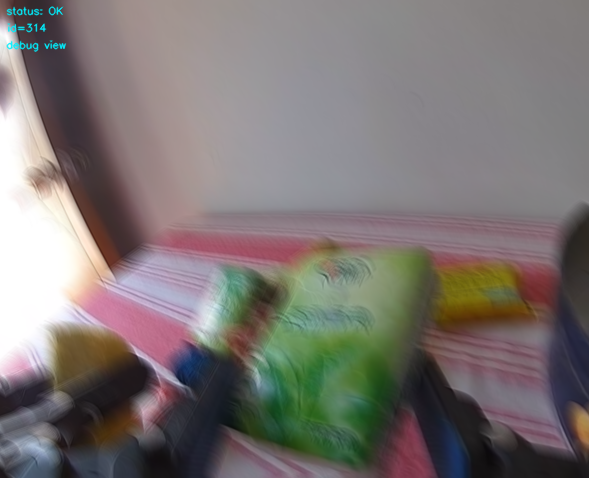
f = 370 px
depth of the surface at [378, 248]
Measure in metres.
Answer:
0.385 m
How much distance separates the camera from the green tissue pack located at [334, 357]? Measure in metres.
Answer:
0.098 m
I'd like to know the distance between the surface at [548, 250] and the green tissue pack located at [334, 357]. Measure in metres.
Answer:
0.288 m
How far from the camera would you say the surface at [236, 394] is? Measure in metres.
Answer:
0.103 m
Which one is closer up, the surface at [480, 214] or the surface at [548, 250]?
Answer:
The surface at [548, 250]
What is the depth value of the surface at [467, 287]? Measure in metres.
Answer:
0.251 m
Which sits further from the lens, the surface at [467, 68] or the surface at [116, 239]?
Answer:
The surface at [116, 239]
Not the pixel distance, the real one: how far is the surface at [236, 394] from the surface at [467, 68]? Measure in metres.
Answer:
0.347 m
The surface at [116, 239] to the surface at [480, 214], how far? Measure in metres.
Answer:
0.968 m
